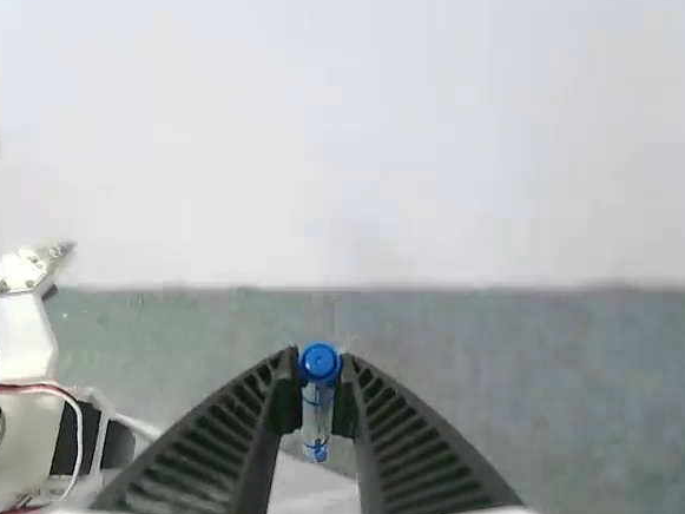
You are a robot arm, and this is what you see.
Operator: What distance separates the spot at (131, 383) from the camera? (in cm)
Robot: From the look of it, the spot at (131, 383) is 54.9 centimeters from the camera.
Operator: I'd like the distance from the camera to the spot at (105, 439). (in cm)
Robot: In this image, the depth of the spot at (105, 439) is roughly 25.7 centimeters.
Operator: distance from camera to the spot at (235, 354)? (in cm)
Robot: The spot at (235, 354) has a depth from the camera of 54.5 centimeters.
